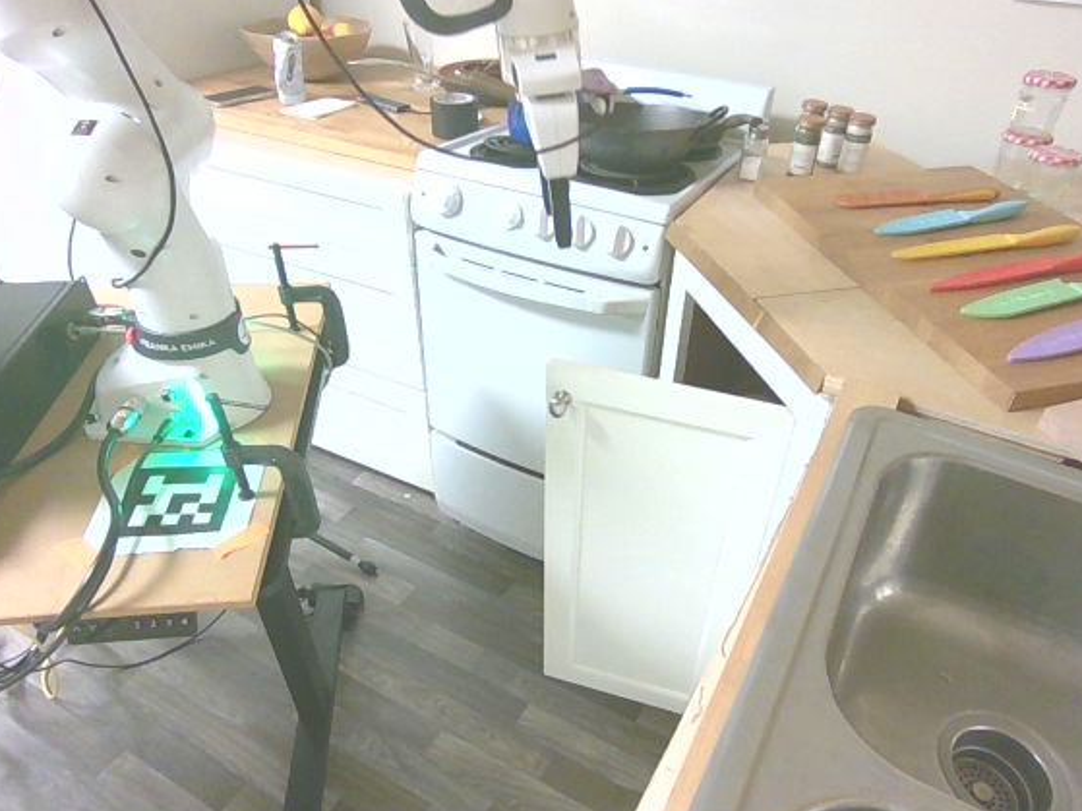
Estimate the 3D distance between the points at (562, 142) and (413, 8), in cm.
18.5
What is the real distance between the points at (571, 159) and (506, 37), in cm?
13.8
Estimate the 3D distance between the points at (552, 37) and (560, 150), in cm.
10.9
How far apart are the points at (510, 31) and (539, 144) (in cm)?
11.5
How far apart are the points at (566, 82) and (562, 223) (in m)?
0.164
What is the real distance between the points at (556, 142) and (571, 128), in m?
0.020
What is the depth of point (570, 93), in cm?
76.4
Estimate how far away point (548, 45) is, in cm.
76.7
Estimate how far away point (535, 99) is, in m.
0.760
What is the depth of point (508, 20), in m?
0.757
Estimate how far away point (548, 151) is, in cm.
77.6
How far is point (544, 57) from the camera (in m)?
0.760
